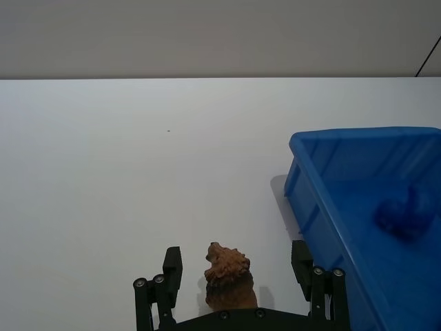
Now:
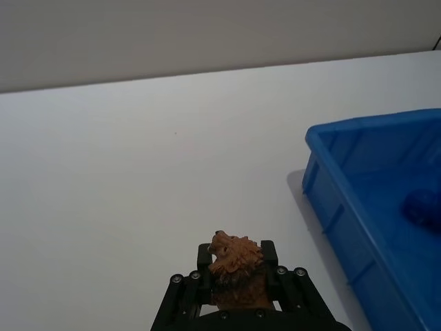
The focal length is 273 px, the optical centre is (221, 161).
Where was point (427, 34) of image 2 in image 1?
[409, 62]
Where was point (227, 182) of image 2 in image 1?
[213, 181]
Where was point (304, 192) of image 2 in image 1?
[285, 195]
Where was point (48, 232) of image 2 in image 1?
[38, 215]
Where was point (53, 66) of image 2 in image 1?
[54, 59]
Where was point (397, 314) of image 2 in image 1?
[358, 304]
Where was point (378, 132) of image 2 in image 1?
[355, 143]
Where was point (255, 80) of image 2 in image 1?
[248, 89]
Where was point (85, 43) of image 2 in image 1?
[87, 40]
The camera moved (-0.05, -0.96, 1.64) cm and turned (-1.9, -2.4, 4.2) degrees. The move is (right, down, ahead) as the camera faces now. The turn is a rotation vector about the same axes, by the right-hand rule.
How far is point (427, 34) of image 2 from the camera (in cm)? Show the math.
Match in image 1: (409, 62)
Lens distortion: small
With the camera's turn undone = (409, 62) rotated by (1.9, 2.4, -4.2) degrees = (421, 34)
Disparity in x = 421 - 427 = -6 px, too small to triangulate
Estimated depth: about 49.1 cm
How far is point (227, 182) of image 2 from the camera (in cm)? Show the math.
Match in image 1: (213, 181)
Lens distortion: small
With the camera's turn undone = (213, 181) rotated by (1.9, 2.4, -4.2) degrees = (226, 172)
Disparity in y = 172 - 182 = -10 px
Pixels from centre = 172 - 161 = 11 px
Depth = (focal length * move down - pixels from centre * move ahead) / disparity = (273 * (-0.96) - 11 * 1.64) / (-10) = (-262.08 - 18.04) / (-10) = -280.12 / (-10) = 28.0 cm
